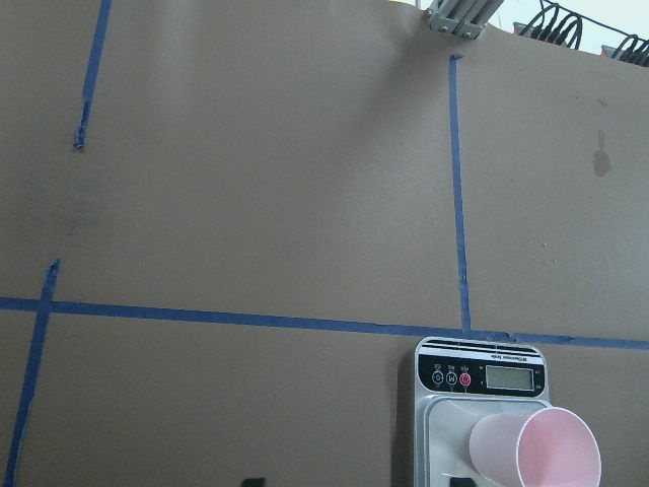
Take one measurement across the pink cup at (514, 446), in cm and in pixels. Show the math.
Actual size ≈ 10.1 cm
Endpoints: (470, 446), (597, 446)
Apparent size = 597 − 470 = 127 px
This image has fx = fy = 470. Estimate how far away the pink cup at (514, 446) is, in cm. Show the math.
Depth = focal length × actual size / apparent size = 470 × 10.1 / 127 = 37.4 cm
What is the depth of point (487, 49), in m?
0.608
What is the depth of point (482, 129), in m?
0.574
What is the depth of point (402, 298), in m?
0.488
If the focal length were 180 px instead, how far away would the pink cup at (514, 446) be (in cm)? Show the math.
Depth = focal length × actual size / apparent size = 180 × 10.1 / 127 = 14.3 cm
